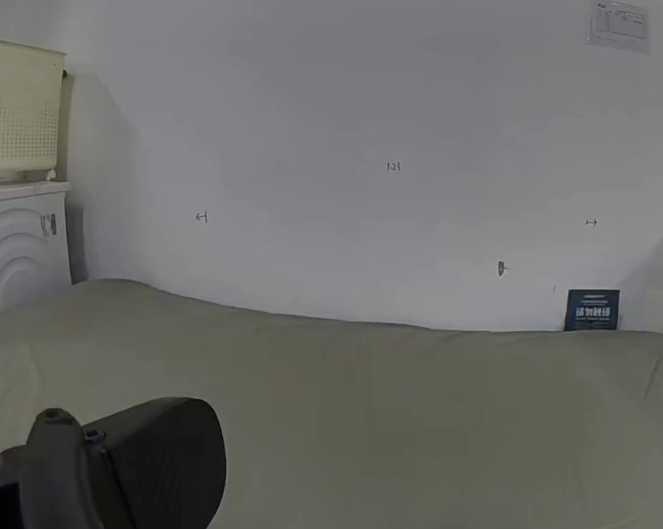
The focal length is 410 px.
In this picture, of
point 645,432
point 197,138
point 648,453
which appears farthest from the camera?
point 197,138

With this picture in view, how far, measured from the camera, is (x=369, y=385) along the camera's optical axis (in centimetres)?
85.4

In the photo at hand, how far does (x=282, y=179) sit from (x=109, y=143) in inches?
30.14

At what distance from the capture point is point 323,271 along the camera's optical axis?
1272 mm

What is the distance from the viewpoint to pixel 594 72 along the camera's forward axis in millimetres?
918

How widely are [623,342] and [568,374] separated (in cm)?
29.2

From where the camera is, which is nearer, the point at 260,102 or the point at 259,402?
the point at 259,402

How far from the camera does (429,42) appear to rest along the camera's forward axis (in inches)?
40.82

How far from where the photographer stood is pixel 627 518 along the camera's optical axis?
0.395m

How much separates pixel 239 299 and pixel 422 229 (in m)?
0.652

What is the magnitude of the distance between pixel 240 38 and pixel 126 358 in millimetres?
988

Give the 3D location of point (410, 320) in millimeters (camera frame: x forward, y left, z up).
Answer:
(1233, -236, -175)

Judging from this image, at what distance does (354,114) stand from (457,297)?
629 mm

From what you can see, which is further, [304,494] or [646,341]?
[646,341]

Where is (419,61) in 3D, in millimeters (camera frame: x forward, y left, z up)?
(1058, -233, 588)

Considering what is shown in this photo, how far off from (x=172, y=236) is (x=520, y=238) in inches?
45.63

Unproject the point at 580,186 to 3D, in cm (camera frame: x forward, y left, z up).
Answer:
(101.1, -71.7, 22.0)

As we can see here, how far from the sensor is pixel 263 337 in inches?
43.17

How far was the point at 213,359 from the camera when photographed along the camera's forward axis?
95.3 cm

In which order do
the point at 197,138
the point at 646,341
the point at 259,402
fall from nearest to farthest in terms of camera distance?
the point at 259,402, the point at 646,341, the point at 197,138

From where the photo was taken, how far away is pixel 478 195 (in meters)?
1.100

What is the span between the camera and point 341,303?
4.189ft
